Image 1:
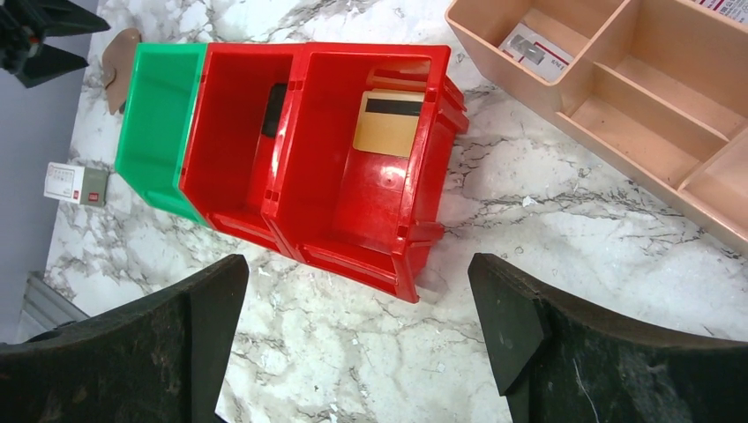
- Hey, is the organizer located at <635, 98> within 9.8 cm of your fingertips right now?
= No
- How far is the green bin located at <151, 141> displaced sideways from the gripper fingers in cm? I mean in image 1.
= 25.0 to the left
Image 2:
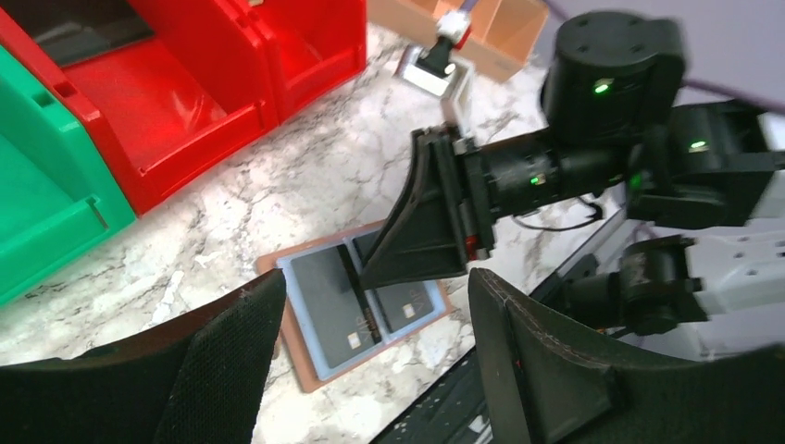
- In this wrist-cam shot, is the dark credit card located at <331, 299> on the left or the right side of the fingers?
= left
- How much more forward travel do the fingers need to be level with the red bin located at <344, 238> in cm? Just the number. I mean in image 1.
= 13.2
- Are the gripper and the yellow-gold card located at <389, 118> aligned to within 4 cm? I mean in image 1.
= No
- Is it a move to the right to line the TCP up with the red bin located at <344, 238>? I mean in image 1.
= No
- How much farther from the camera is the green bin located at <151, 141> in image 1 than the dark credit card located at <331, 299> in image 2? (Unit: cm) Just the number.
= 12.9
